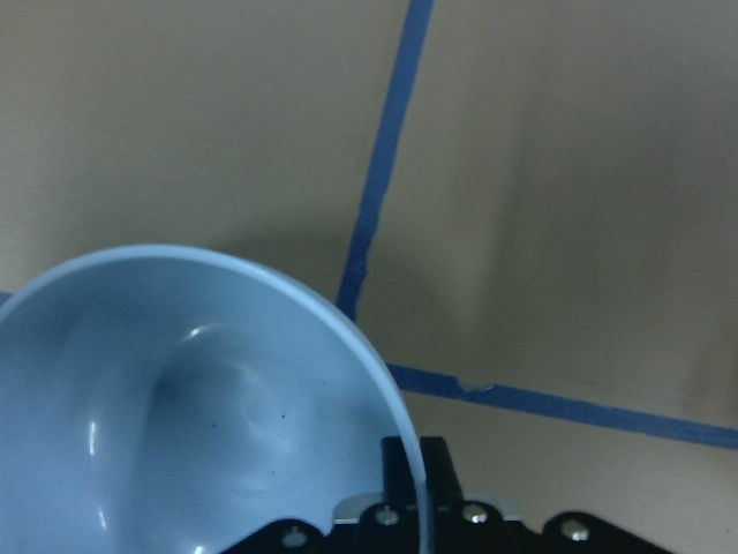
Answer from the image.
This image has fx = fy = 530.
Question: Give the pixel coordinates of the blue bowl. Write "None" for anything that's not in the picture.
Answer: column 173, row 405

